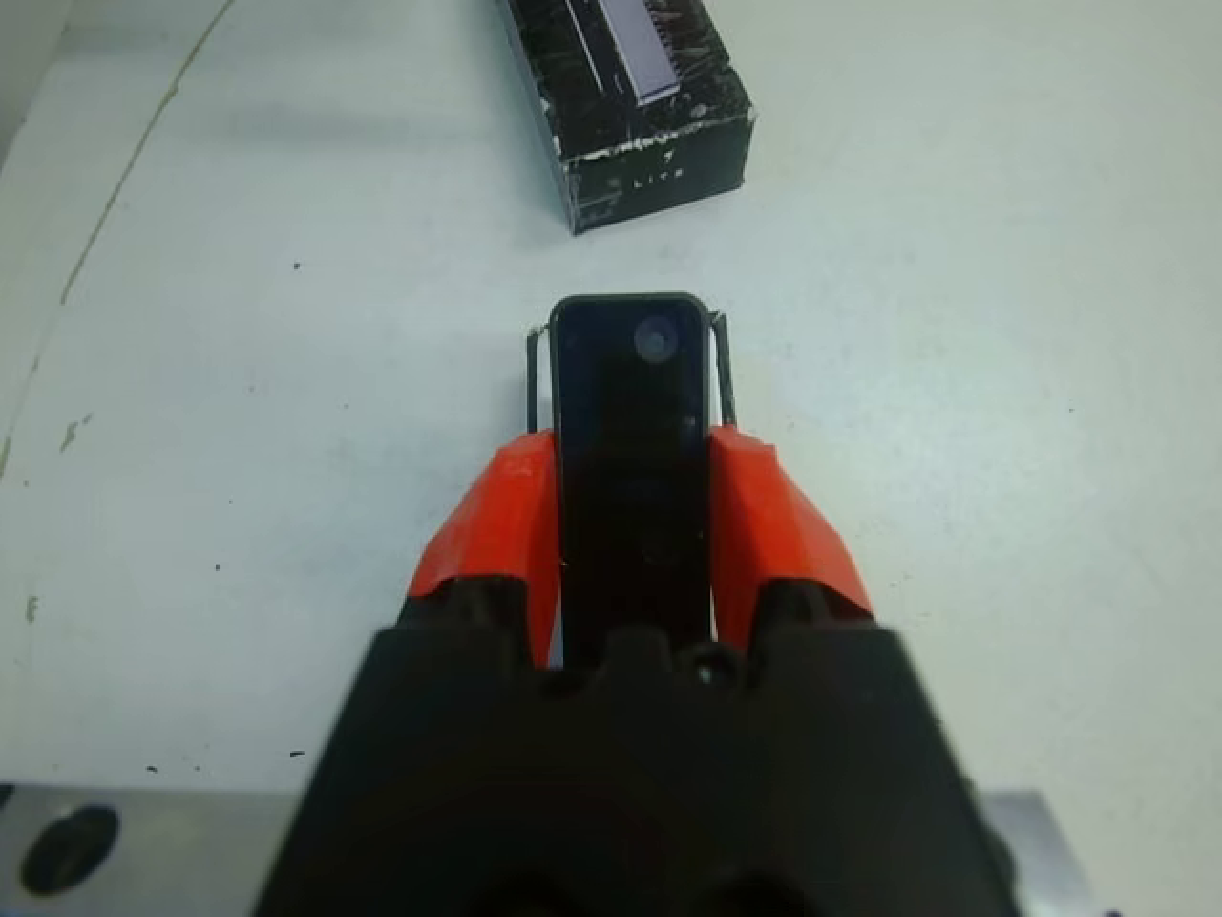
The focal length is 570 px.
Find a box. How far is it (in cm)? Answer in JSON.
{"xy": [638, 96], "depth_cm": 15.1}
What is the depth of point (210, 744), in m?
0.133
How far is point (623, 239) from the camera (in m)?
0.167
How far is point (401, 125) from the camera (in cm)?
18.0
